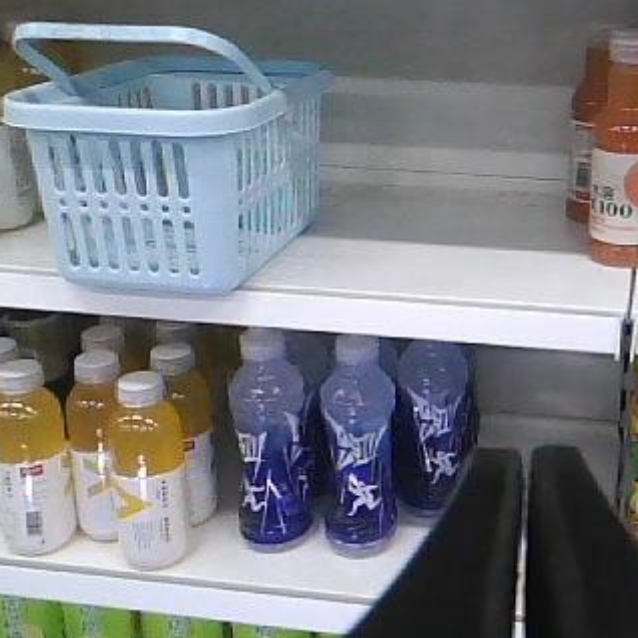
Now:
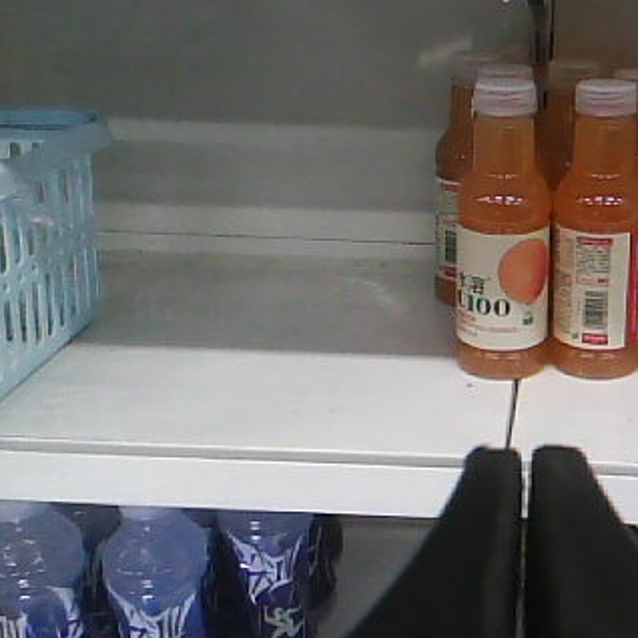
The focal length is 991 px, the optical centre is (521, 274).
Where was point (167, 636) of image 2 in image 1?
[366, 455]
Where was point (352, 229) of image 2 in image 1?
[499, 167]
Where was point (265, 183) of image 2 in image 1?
[433, 129]
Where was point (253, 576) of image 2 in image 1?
[424, 423]
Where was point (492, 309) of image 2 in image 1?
[618, 212]
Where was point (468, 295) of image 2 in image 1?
[600, 202]
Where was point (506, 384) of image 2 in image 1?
[626, 271]
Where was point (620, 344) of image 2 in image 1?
out of view
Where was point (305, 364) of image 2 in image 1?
[474, 253]
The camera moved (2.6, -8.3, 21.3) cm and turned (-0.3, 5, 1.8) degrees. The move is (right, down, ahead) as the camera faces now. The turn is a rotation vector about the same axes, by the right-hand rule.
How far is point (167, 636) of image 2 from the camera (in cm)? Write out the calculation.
In image 1: (366, 455)
Lens distortion: small
With the camera's turn undone = (366, 455) rotated by (0.3, -5, -1.8) degrees = (282, 459)
Shift in y = 459 - 636 = -177 px
Pixels from centre = 459 - 274 = 185 px
Depth = (focal length × move down - pixels from centre × move ahead) / shift = (991 × (-8.3) - 185 × 21.3) / (-177) = (-8225.3 - 3940.5) / (-177) = -12165.8 / (-177) = 68.7 cm
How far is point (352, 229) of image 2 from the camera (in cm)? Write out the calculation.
In image 1: (499, 167)
Lens distortion: small
With the camera's turn undone = (499, 167) rotated by (0.3, -5, -1.8) degrees = (409, 163)
Shift in y = 163 - 229 = -66 px
Pixels from centre = 163 - 274 = -111 px
Depth = (focal length × move down - pixels from centre × move ahead) / shift = (991 × (-8.3) - (-111) × 21.3) / (-66) = (-8225.3 - (-2364.3)) / (-66) = -5861 / (-66) = 88.8 cm
